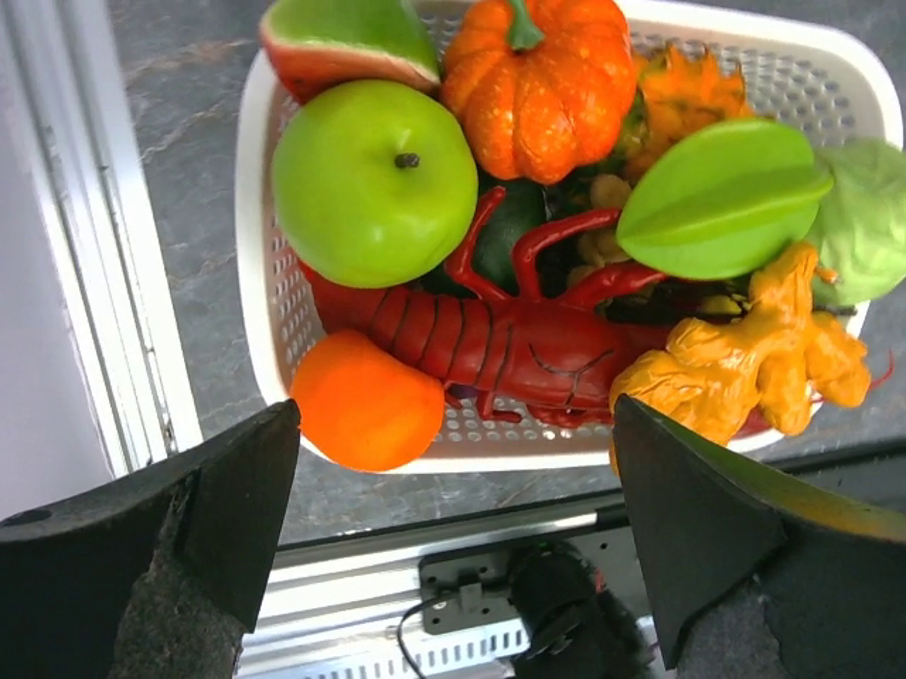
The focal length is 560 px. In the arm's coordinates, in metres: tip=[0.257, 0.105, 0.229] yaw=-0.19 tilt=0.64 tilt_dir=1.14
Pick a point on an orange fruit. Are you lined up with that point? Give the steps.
Orange fruit: pixel (365, 401)
Where the gripper would land, going straight down: (413, 316)
Gap right in the picture: about -0.024 m
Gap up in the picture: about -0.033 m
Picture right, in the arm's axes = (cos(yaw), sin(yaw)) = (cos(-0.19), sin(-0.19)) = (0.982, -0.189)
Picture up, in the arm's axes = (-sin(yaw), cos(yaw)) = (0.189, 0.982)
Move = gap right * picture right + gap up * picture up = -0.024 * (0.982, -0.189) + (-0.033) * (0.189, 0.982) = (-0.030, -0.028) m
New position = tip + move = (0.257, 0.105) + (-0.030, -0.028) = (0.227, 0.077) m
Length of the move = sqrt((-0.030)^2 + (-0.028)^2) = 0.041 m
Lined up (within 0.02 m)? 0.041 >= 0.02, so no
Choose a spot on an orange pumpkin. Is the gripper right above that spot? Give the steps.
Orange pumpkin: pixel (538, 84)
Where the gripper would land, going straight down: (413, 316)
Gap right in the picture: about 0.046 m
Gap up in the picture: about 0.096 m
Picture right, in the arm's axes = (cos(yaw), sin(yaw)) = (cos(-0.19), sin(-0.19)) = (0.982, -0.189)
Picture up, in the arm's axes = (-sin(yaw), cos(yaw)) = (0.189, 0.982)
Move = gap right * picture right + gap up * picture up = 0.046 * (0.982, -0.189) + 0.096 * (0.189, 0.982) = (0.063, 0.086) m
New position = tip + move = (0.257, 0.105) + (0.063, 0.086) = (0.320, 0.191) m
Length of the move = sqrt(0.063^2 + 0.086^2) = 0.107 m
Lined up (within 0.02 m)? 0.107 >= 0.02, so no
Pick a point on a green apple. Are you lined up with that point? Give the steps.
Green apple: pixel (375, 183)
Where the gripper would land, going straight down: (413, 316)
Gap right in the picture: about -0.017 m
Gap up in the picture: about 0.060 m
Picture right, in the arm's axes = (cos(yaw), sin(yaw)) = (cos(-0.19), sin(-0.19)) = (0.982, -0.189)
Picture up, in the arm's axes = (-sin(yaw), cos(yaw)) = (0.189, 0.982)
Move = gap right * picture right + gap up * picture up = -0.017 * (0.982, -0.189) + 0.060 * (0.189, 0.982) = (-0.005, 0.062) m
New position = tip + move = (0.257, 0.105) + (-0.005, 0.062) = (0.252, 0.167) m
Length of the move = sqrt((-0.005)^2 + 0.062^2) = 0.062 m
Lined up (within 0.02 m)? 0.062 >= 0.02, so no
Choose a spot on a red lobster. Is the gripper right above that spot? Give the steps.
Red lobster: pixel (510, 352)
Where the gripper would land, going straight down: (413, 316)
Gap right in the picture: about 0.043 m
Gap up in the picture: about -0.016 m
Picture right, in the arm's axes = (cos(yaw), sin(yaw)) = (cos(-0.19), sin(-0.19)) = (0.982, -0.189)
Picture up, in the arm's axes = (-sin(yaw), cos(yaw)) = (0.189, 0.982)
Move = gap right * picture right + gap up * picture up = 0.043 * (0.982, -0.189) + (-0.016) * (0.189, 0.982) = (0.039, -0.024) m
New position = tip + move = (0.257, 0.105) + (0.039, -0.024) = (0.296, 0.081) m
Length of the move = sqrt(0.039^2 + (-0.024)^2) = 0.046 m
Lined up (within 0.02 m)? 0.046 >= 0.02, so no
